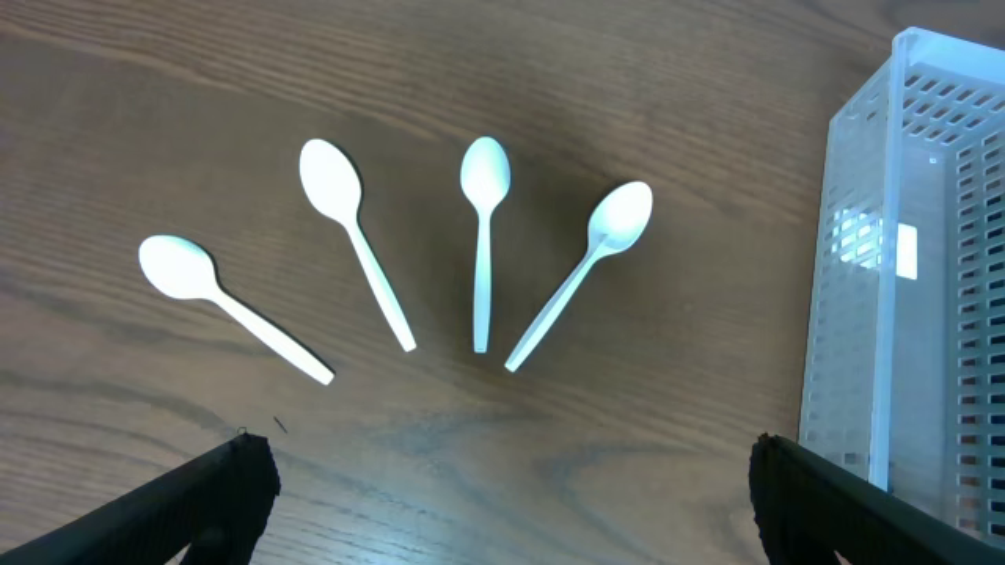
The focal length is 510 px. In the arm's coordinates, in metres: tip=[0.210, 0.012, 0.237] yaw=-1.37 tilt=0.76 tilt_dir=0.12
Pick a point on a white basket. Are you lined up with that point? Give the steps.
White basket: pixel (902, 421)
Where the gripper would land if lowered vertically: (473, 449)
Error right in the picture ~ 0.300 m
Error up in the picture ~ 0.021 m
Picture right, in the arm's axes = (cos(yaw), sin(yaw)) = (cos(-1.37), sin(-1.37)) = (0.199, -0.980)
Picture up, in the arm's axes = (-sin(yaw), cos(yaw)) = (0.980, 0.199)
Move = error right * picture right + error up * picture up = 0.300 * (0.199, -0.980) + 0.021 * (0.980, 0.199) = (0.080, -0.290) m
New position = tip + move = (0.210, 0.012) + (0.080, -0.290) = (0.290, -0.278) m
Length of the move = sqrt(0.080**2 + (-0.290)**2) = 0.301 m
Lined up (within 0.02 m)? 0.301 >= 0.02, so no
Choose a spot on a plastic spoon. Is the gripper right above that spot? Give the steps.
Plastic spoon: pixel (330, 178)
Where the gripper would land if lowered vertically: (473, 449)
Error right in the picture ~ -0.108 m
Error up in the picture ~ 0.184 m
Picture right, in the arm's axes = (cos(yaw), sin(yaw)) = (cos(-1.37), sin(-1.37)) = (0.199, -0.980)
Picture up, in the arm's axes = (-sin(yaw), cos(yaw)) = (0.980, 0.199)
Move = error right * picture right + error up * picture up = -0.108 * (0.199, -0.980) + 0.184 * (0.980, 0.199) = (0.159, 0.142) m
New position = tip + move = (0.210, 0.012) + (0.159, 0.142) = (0.369, 0.154) m
Length of the move = sqrt(0.159**2 + 0.142**2) = 0.213 m
Lined up (within 0.02 m)? 0.213 >= 0.02, so no
